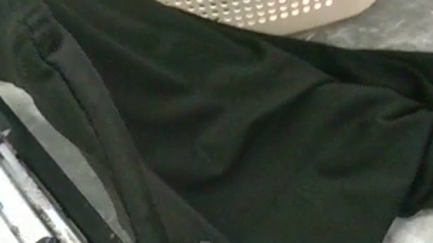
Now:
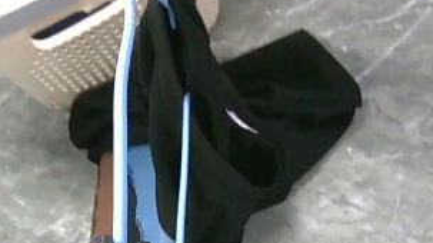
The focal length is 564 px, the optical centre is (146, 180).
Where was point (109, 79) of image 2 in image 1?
[233, 23]
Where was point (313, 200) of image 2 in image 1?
[429, 224]
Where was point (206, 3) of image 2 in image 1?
out of view
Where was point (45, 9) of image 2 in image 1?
out of view
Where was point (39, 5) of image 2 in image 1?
out of view
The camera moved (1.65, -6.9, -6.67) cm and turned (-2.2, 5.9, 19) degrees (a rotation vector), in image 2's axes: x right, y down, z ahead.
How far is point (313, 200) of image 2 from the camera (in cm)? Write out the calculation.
Match in image 1: (429, 224)
Lens distortion: small
Without the rotation = (429, 224) rotated by (2.2, -5.9, -19) degrees = (356, 120)
Parallax in y = 120 - 200 = -80 px
Pixels from centre = 120 - 180 = -60 px
Depth = (focal length × move down - pixels from centre × move ahead) / parallax = (564 × (-6.9) - (-60) × (-6.67)) / (-80) = (-3891.6 - 400.2) / (-80) = -4291.8 / (-80) = 53.6 cm
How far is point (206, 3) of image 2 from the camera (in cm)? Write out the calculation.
Match in image 1: out of view, so can't triangulate
Depth by eye ≈ 58.0 cm
